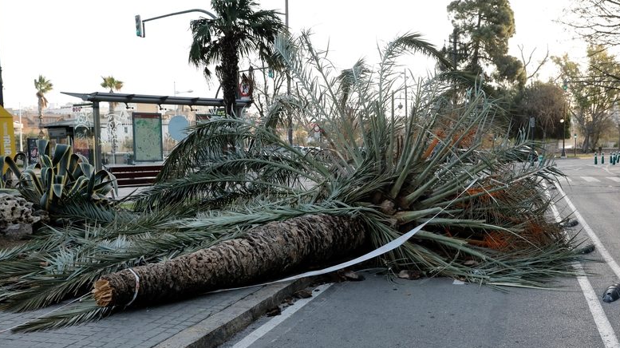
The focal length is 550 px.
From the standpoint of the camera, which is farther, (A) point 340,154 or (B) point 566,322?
(A) point 340,154

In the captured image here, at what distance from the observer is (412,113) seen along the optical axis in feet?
23.2

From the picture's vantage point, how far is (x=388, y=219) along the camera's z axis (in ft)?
22.0

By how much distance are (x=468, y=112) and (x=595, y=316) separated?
3.13 m

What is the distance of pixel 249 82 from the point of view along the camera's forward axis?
2158 cm

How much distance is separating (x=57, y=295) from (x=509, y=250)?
16.2ft

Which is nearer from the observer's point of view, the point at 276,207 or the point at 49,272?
the point at 49,272

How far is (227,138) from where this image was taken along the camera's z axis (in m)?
9.11

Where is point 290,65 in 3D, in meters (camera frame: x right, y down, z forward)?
(-0.29, -1.66, 8.35)

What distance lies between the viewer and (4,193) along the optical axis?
321 inches

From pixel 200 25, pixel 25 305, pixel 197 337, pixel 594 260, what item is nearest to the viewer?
pixel 197 337

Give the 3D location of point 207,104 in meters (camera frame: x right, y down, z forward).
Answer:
(-3.50, -2.39, 18.76)

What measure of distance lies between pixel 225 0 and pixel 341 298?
13.0m

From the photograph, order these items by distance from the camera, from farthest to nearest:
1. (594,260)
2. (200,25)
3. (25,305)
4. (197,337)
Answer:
(200,25), (594,260), (25,305), (197,337)

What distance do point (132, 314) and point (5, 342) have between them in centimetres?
98

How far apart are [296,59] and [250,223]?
10.8 feet

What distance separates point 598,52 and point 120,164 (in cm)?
1878

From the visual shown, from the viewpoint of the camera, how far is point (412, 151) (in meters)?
7.04

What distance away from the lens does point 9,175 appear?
32.1 ft

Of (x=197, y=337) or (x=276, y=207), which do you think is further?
(x=276, y=207)

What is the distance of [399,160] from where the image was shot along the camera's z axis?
7.19 metres

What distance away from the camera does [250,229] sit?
19.2ft

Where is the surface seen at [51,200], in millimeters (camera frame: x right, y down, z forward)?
(-4011, 415, 8516)
